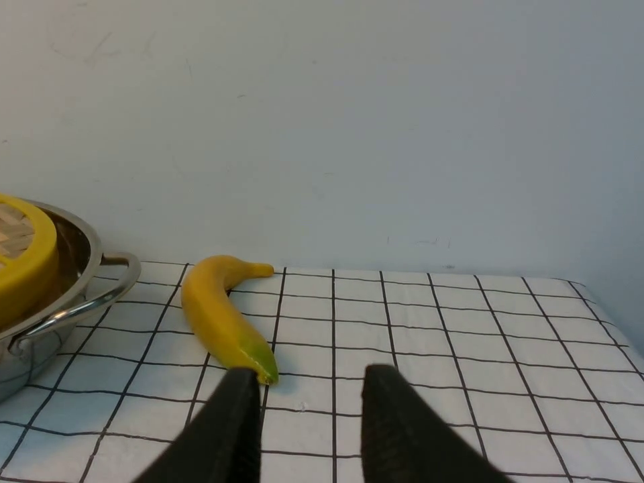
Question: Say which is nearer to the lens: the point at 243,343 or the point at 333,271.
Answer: the point at 243,343

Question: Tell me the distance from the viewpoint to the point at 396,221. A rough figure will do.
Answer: 0.59 meters

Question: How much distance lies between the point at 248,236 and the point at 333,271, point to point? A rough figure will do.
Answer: 0.09 meters

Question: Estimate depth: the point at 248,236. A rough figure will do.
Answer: 0.59 meters

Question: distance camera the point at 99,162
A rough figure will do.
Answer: 0.56 meters

